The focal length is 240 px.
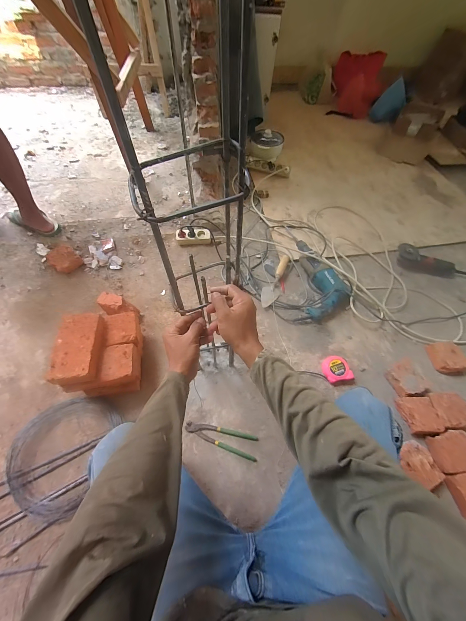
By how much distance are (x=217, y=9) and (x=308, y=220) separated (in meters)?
0.794

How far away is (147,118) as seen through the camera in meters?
1.525

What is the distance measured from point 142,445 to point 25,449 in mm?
615

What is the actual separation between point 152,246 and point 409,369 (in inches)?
44.60

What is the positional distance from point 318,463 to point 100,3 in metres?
1.902

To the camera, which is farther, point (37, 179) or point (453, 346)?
point (37, 179)

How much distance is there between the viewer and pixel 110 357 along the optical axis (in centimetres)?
69.7

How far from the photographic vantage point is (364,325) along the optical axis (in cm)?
94.2

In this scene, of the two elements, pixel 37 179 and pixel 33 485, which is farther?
pixel 37 179

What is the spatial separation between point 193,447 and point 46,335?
67.0 centimetres

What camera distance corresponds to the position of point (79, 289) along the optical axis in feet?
3.232

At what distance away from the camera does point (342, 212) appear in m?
1.242

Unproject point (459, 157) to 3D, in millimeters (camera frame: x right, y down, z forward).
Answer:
(1427, -963, 1517)

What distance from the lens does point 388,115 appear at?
172.6 cm

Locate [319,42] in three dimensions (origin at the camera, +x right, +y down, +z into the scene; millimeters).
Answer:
(626, -1931, 1734)

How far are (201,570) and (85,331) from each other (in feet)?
1.934

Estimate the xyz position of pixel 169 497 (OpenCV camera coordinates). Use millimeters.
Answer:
(-88, 260, 335)

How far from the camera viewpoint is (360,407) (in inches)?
19.93

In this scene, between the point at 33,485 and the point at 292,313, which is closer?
the point at 33,485

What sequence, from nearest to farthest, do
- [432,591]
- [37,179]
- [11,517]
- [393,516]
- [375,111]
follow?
1. [432,591]
2. [393,516]
3. [11,517]
4. [37,179]
5. [375,111]

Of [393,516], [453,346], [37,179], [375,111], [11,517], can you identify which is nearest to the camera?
[393,516]

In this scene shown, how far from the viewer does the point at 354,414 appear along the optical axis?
0.504m

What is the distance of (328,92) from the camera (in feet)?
5.707
